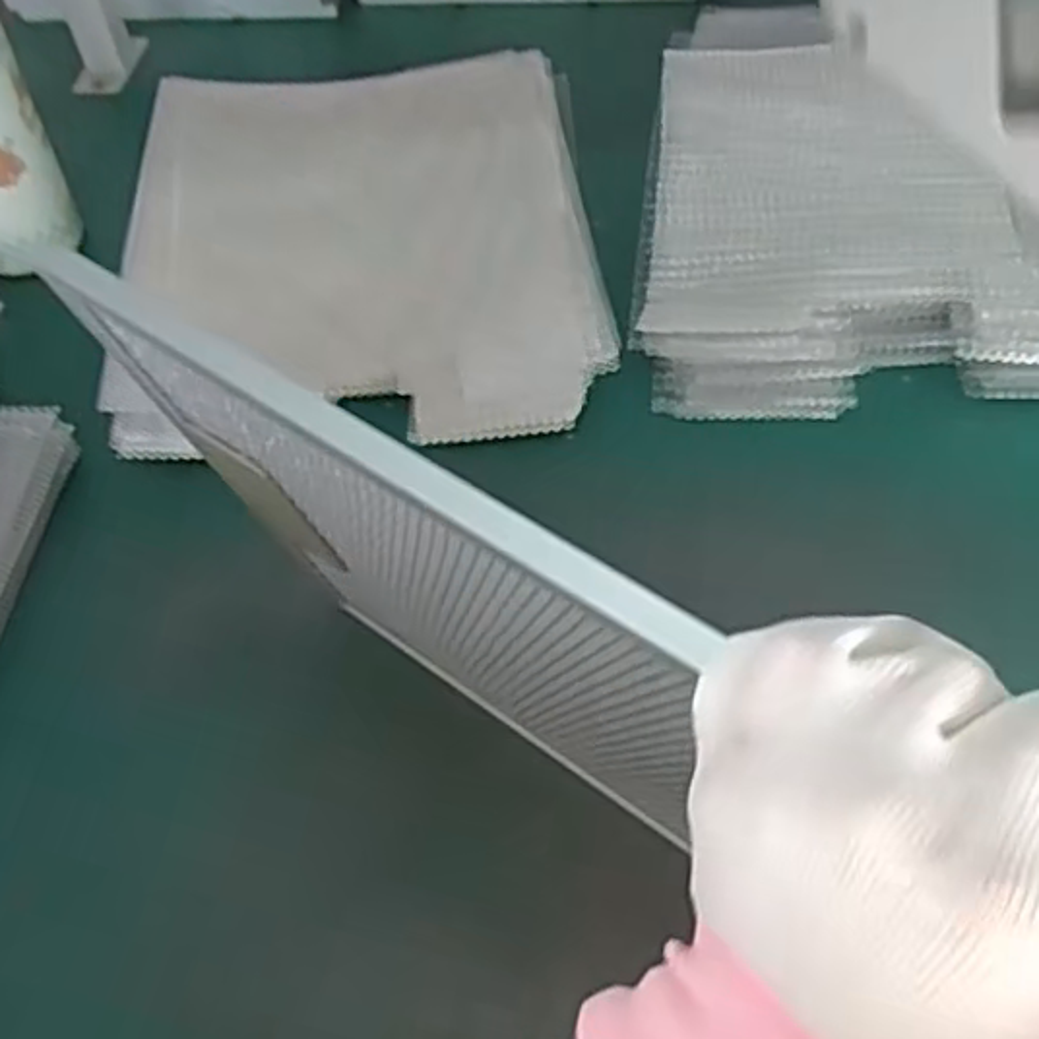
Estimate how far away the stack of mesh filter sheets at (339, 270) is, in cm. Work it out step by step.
Edges: (120, 270), (600, 267)
Actual size ≈ 30.1 cm
Size in pixels = sqrt((600 - 120)^2 + (270 - 267)^2) = 480 px
Focal length ≈ 1110 px
Distance = focal length * actual size / size in pixels = 1110 * 30.1 / 480 = 69.6 cm
